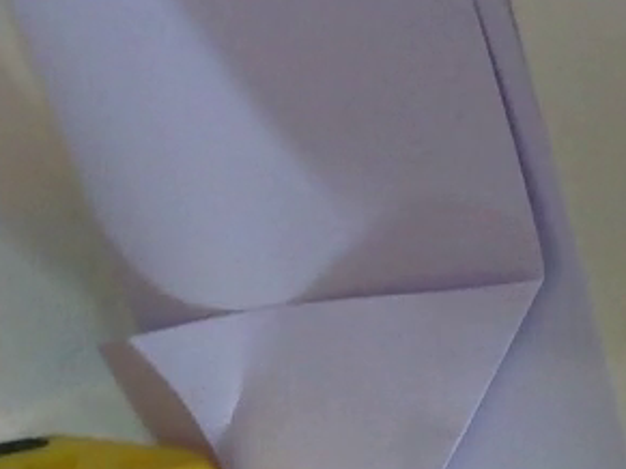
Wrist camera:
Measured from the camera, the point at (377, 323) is 11.7 centimeters away.
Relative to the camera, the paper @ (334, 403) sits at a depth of 13.2 centimeters.
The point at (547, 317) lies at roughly 9.4 centimeters from the camera.
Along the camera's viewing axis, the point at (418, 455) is 12.1 centimeters out.
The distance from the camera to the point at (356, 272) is 11.7 centimeters.
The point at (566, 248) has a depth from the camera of 8.9 centimeters.
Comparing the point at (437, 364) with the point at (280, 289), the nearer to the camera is the point at (437, 364).
